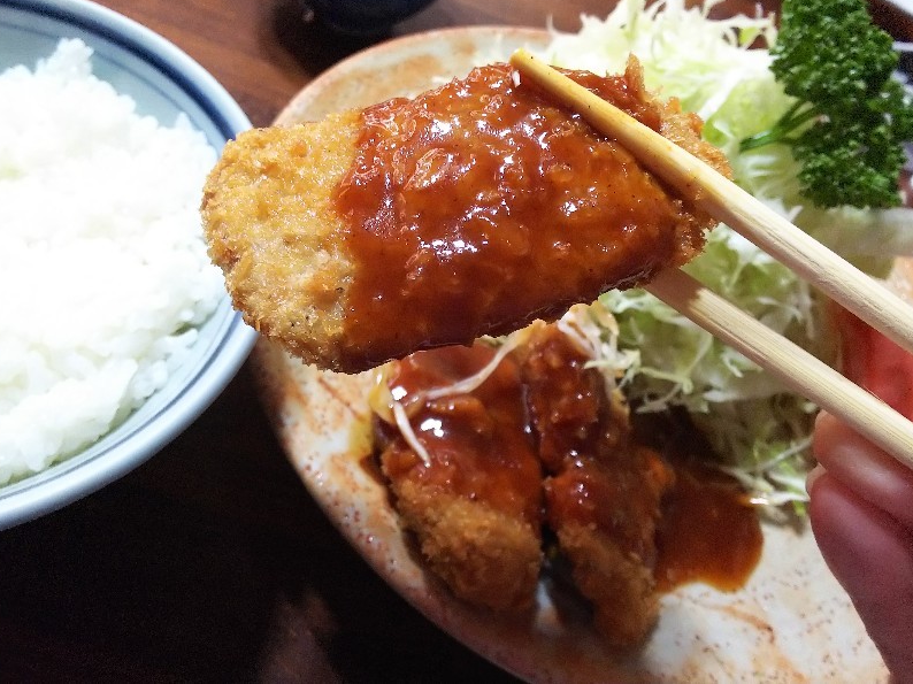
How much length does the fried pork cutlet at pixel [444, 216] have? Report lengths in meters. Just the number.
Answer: 0.078
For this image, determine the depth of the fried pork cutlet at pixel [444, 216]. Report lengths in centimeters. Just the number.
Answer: 13.4
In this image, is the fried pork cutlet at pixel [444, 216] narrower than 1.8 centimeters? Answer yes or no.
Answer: no
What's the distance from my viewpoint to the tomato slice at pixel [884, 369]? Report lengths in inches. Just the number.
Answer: 8.3
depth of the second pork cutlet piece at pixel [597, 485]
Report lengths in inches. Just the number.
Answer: 7.6
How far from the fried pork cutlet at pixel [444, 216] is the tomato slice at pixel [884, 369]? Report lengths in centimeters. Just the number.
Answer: 13.0
